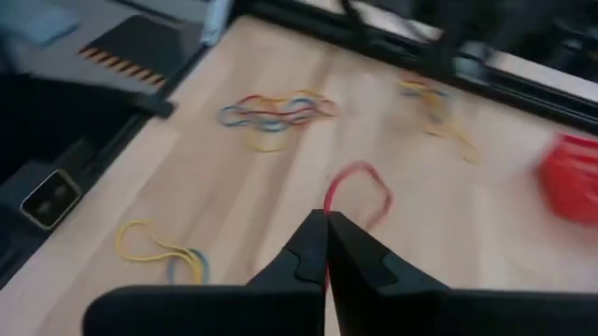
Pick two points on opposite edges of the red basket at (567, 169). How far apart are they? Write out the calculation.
Actual span ~ 11.3 cm
Opposite edges: (568, 135), (568, 218)
Span in pixels = 218 - 135 = 83 px
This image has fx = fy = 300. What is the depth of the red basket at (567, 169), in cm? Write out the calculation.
Depth = focal length * actual span / span in pixels = 300 * 11.3 / 83 = 40.8 cm
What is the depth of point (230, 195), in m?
0.329
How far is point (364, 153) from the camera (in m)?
0.400
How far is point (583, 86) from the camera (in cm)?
60.0
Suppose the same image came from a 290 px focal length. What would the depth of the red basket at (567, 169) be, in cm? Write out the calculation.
Depth = focal length * actual span / span in pixels = 290 * 11.3 / 83 = 39.5 cm
